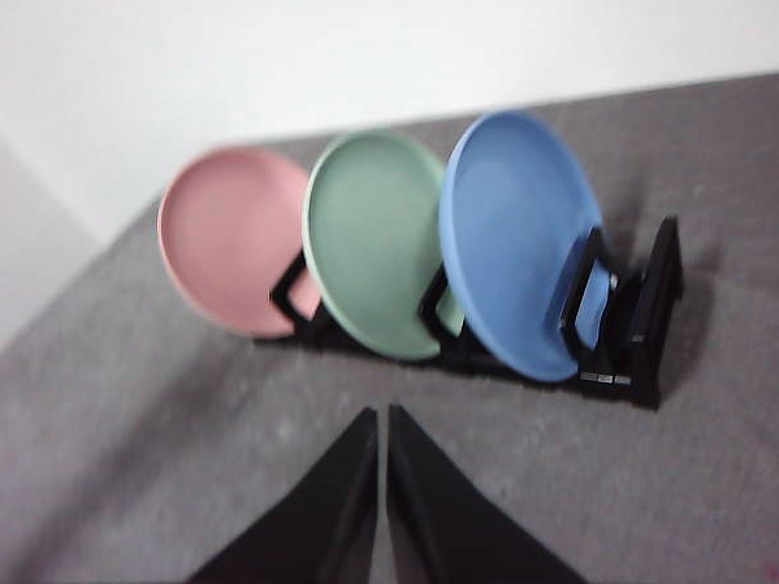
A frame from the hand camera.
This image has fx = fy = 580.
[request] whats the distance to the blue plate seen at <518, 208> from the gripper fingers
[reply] 36.2 cm
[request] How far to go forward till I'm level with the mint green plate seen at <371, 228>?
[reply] 37.6 cm
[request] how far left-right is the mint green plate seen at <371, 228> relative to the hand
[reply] left by 0.7 cm
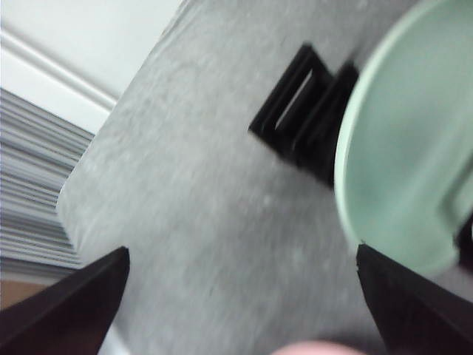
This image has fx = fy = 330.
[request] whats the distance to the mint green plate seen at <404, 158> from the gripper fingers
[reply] 17.7 cm
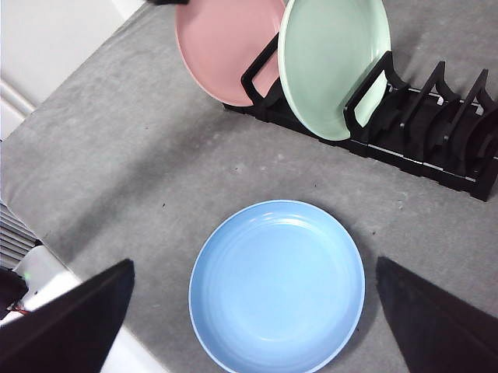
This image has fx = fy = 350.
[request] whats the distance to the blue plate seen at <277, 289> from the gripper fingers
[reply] 28.8 cm
